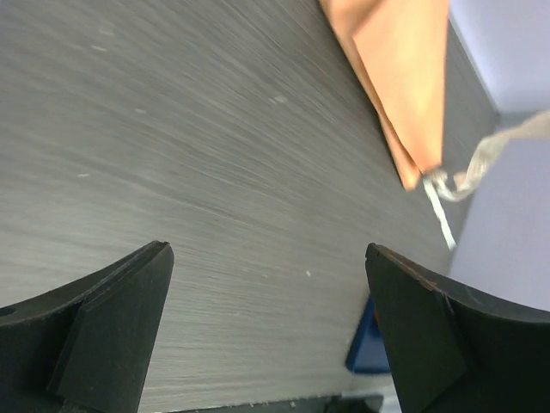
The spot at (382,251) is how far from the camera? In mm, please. 131 millimetres.
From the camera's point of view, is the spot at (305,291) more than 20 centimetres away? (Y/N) Y.
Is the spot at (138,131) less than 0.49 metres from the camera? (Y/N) Y.
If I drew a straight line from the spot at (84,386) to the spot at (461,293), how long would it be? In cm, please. 9.8 centimetres.
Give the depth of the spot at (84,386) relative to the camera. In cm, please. 8.1 centimetres.
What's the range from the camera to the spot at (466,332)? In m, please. 0.074 metres.
